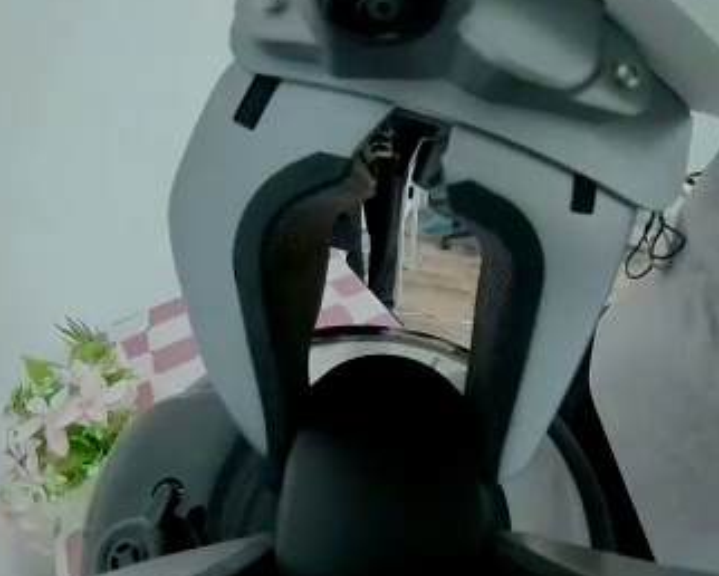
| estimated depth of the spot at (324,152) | 6.7 cm |
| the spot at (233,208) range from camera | 7.3 cm |
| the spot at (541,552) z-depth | 6.5 cm |
